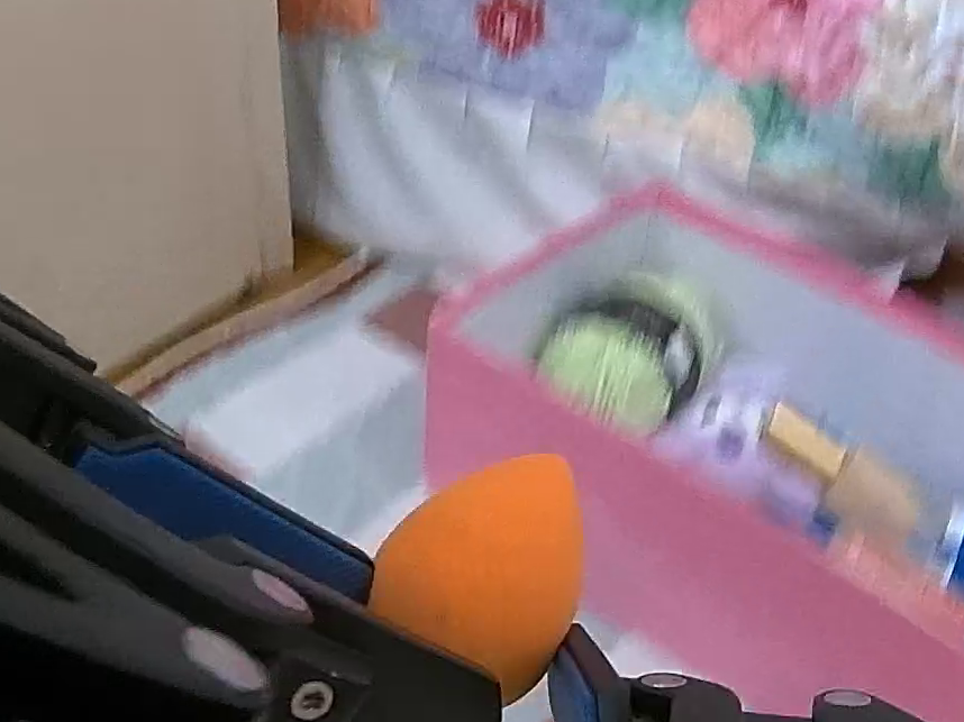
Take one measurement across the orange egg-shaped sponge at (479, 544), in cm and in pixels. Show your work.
Physical size ~ 3.0 cm
Edges: (421, 505), (575, 609)
Apparent size = sqrt((575 - 421)**2 + (609 - 505)**2) = 186 px
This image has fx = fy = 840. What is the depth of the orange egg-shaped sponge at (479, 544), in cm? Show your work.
Distance = focal length * physical size / apparent size = 840 * 3.0 / 186 = 13.5 cm
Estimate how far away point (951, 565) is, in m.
0.388
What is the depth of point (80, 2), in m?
0.350
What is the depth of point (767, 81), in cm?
45.6
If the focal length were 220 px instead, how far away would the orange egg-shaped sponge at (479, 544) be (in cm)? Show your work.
Distance = focal length * physical size / apparent size = 220 * 3.0 / 186 = 3.5 cm
